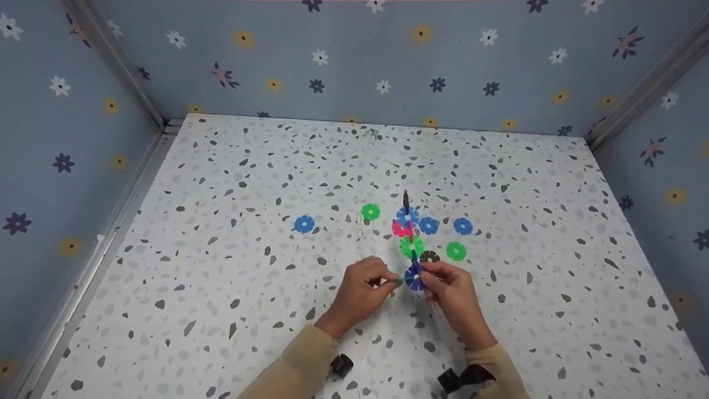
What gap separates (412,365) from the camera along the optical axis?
1.615 feet

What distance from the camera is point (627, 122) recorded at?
725 millimetres

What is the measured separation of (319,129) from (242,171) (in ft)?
0.75

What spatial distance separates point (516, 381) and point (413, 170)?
468 millimetres

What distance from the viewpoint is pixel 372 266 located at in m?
0.46

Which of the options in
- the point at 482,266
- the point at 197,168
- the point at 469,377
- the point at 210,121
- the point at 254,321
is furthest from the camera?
the point at 210,121

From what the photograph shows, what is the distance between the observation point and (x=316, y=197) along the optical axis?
664 mm

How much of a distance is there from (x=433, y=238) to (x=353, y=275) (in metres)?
0.25

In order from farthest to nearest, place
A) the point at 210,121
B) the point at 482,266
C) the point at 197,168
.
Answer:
the point at 210,121
the point at 197,168
the point at 482,266

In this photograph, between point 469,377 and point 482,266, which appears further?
point 482,266

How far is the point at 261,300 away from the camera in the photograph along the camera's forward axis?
0.54m

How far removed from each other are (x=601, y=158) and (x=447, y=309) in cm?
69.6

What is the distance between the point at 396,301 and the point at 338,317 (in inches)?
5.79

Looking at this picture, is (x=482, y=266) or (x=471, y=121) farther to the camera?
(x=471, y=121)

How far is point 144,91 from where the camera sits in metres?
0.73

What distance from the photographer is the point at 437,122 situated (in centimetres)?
79.9

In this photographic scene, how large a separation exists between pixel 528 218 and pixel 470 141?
0.25 m

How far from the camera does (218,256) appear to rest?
57.9 cm

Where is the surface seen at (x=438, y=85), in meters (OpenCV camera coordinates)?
(0.184, -0.286, 0.710)

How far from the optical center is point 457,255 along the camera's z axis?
608 millimetres

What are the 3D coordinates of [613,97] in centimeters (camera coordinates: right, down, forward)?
(61.3, -25.8, 71.5)

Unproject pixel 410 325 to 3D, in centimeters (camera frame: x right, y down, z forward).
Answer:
(8.6, 22.1, 52.8)

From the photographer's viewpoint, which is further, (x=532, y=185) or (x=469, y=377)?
(x=532, y=185)
